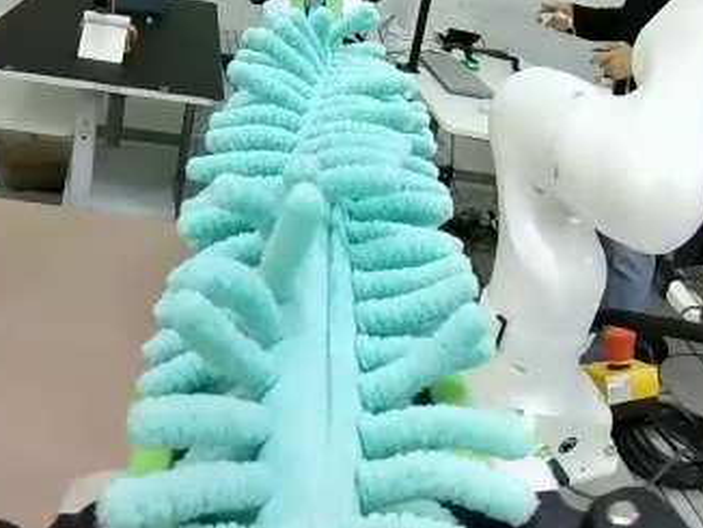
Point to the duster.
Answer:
(302, 257)

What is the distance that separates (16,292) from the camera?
25.25 inches

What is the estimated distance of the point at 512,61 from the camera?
2650 millimetres

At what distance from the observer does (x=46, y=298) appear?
2.118 ft

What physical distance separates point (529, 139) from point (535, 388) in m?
0.240

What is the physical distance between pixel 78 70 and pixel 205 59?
0.355 m

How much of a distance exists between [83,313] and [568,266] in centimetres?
43.7

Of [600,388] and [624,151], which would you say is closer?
[624,151]

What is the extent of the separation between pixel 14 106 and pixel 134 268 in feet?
4.056

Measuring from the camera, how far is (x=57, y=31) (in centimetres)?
178.4

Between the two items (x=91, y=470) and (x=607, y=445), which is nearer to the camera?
(x=91, y=470)

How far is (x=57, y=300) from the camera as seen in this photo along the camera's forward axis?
0.646 meters

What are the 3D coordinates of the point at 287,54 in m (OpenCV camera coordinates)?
(-0.020, -0.069, 0.251)

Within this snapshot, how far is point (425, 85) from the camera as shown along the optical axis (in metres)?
2.067

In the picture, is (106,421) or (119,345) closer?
(106,421)

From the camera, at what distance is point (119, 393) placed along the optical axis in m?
0.565

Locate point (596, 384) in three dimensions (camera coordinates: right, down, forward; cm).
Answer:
(28.2, 14.1, 86.8)

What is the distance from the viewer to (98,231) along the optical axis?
2.540 ft
